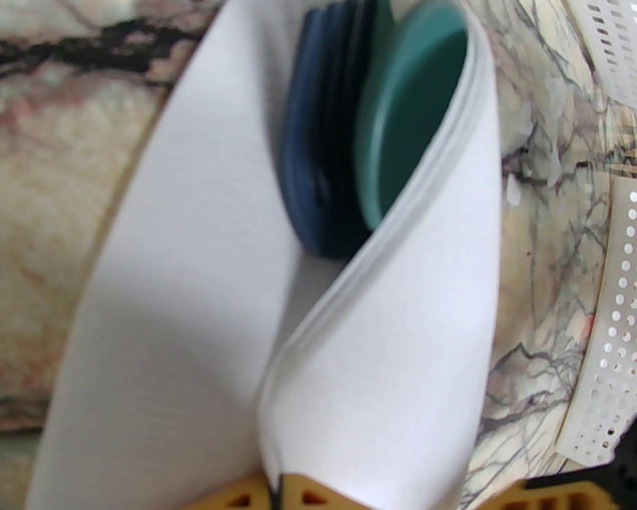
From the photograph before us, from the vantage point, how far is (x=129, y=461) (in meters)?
0.066

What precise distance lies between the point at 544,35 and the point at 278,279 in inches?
6.85

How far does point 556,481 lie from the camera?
0.396 ft

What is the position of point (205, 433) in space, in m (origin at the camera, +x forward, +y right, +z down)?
(0.075, -0.020, 0.032)

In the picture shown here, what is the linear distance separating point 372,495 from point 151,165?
102mm

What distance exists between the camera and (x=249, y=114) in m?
0.071

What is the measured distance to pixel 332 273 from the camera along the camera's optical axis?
3.47 inches

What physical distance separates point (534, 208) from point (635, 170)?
0.474 metres

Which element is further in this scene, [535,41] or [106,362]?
[535,41]

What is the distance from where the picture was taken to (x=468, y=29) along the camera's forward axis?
0.080m

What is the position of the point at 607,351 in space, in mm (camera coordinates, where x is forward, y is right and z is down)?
(326, 263, 82)

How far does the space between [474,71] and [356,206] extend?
38 mm

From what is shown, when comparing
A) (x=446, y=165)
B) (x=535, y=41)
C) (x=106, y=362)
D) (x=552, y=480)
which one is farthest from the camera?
(x=535, y=41)

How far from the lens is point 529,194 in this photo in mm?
164

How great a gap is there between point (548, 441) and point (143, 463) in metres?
0.381

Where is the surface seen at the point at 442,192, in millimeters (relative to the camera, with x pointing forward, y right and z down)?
(86, 25, -12)

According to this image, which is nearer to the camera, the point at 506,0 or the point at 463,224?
the point at 463,224

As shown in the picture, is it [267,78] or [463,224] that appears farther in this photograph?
[463,224]

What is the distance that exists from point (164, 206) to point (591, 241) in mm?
306

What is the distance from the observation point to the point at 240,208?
73 mm

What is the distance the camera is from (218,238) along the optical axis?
0.071 meters

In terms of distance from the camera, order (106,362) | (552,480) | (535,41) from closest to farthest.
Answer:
(106,362), (552,480), (535,41)

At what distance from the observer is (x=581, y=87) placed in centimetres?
21.4
